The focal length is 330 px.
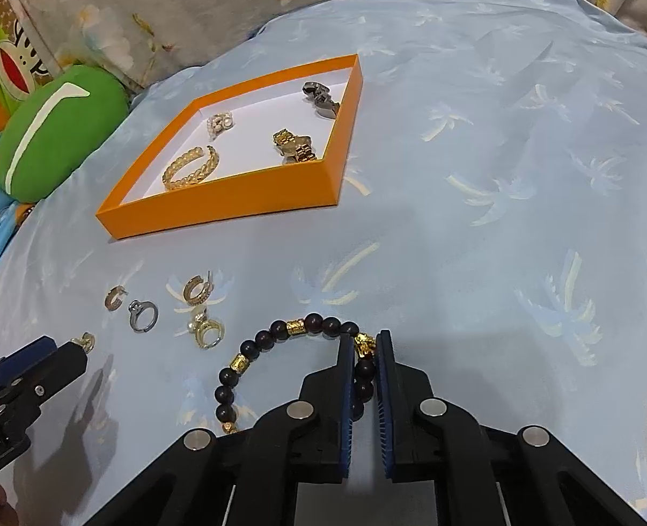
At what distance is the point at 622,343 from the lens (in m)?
0.090

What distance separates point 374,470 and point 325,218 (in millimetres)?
132

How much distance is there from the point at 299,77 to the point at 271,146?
118mm

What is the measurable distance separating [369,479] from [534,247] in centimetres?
12.3

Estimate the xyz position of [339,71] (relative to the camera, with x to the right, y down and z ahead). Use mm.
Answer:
(11, -200, 307)

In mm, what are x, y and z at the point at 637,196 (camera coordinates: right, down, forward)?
(184, -41, 128)

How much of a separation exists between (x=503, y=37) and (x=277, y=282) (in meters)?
0.367

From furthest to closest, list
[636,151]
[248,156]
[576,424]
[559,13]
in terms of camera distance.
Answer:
[559,13], [248,156], [636,151], [576,424]

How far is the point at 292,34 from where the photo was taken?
0.413 metres

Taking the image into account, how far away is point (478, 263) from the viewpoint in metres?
0.138

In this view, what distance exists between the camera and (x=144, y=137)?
42.3cm

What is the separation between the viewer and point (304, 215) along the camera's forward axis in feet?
0.636

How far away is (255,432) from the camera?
0.071 m

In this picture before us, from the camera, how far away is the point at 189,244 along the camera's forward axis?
0.695 ft

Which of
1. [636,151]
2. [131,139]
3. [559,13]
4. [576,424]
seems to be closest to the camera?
[576,424]

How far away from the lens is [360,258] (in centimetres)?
16.1

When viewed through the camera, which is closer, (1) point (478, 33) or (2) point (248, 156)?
(2) point (248, 156)

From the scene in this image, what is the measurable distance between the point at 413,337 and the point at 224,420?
86 mm

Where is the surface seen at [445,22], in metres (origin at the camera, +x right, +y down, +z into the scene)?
(0.146, -0.312, 0.325)

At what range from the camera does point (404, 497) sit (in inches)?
3.50

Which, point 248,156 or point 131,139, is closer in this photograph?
point 248,156

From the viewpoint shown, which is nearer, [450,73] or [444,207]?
[444,207]
